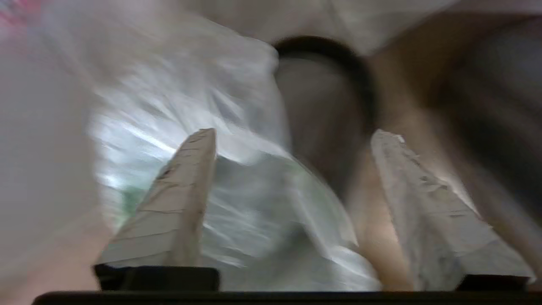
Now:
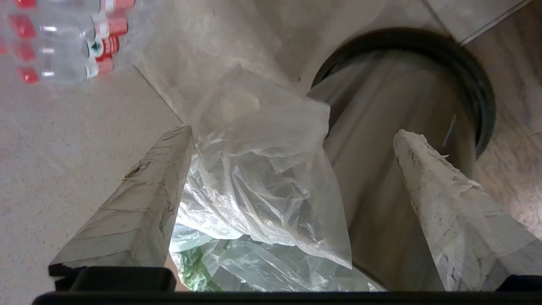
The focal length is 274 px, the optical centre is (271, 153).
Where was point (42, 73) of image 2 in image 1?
out of view
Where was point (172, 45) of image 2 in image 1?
[106, 30]
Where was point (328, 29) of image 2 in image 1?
[263, 36]
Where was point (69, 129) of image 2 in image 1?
out of view
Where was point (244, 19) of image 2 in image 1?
[188, 16]
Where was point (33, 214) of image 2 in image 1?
out of view
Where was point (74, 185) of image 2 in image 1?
out of view
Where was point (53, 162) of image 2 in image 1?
out of view
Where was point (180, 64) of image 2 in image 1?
[112, 50]
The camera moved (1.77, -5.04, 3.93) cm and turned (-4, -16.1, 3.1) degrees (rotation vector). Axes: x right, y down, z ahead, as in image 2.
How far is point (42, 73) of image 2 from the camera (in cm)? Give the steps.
In image 1: out of view, so can't triangulate
Estimated depth ≈ 47.6 cm
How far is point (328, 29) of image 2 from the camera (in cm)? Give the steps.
In image 1: (263, 36)
Lens distortion: small
Corrected for the turn = (263, 36) rotated by (4, 16.1, -3.1) degrees = (335, 7)
Shift in y = 7 − 29 = -22 px
Pixels from centre = 7 − 153 = -146 px
Depth = (focal length × move down − pixels from centre × move ahead) / shift = (274 × (-5.04) − (-146) × 3.93) / (-22) = (-1380.96 − (-573.78)) / (-22) = -807.18 / (-22) = 36.7 cm
